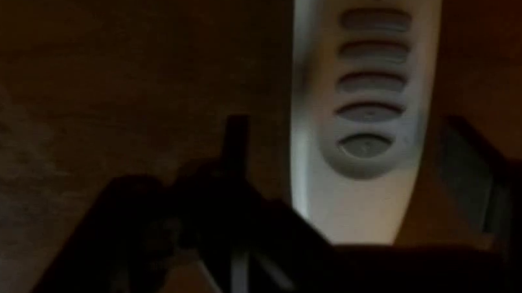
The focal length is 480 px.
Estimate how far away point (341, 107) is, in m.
0.174
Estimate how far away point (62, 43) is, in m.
0.176
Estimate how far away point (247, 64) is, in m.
0.185
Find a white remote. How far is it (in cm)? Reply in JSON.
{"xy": [367, 6], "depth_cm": 16.7}
